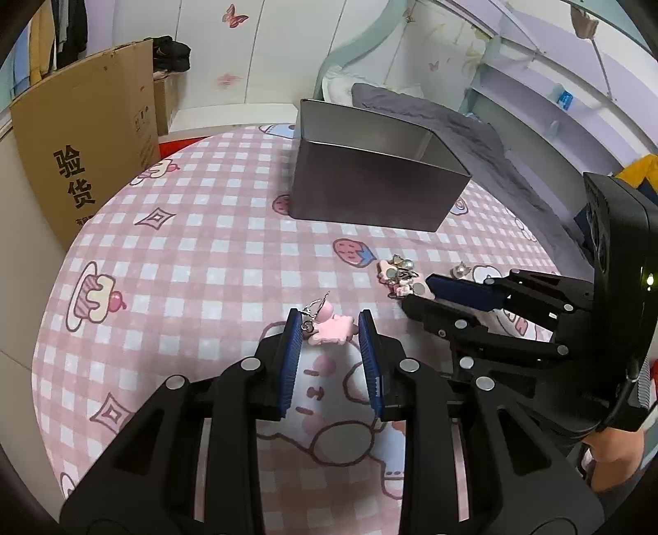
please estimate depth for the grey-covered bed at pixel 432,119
~110.2 centimetres
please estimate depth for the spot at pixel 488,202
~31.3 centimetres
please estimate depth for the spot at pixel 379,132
~23.4 centimetres
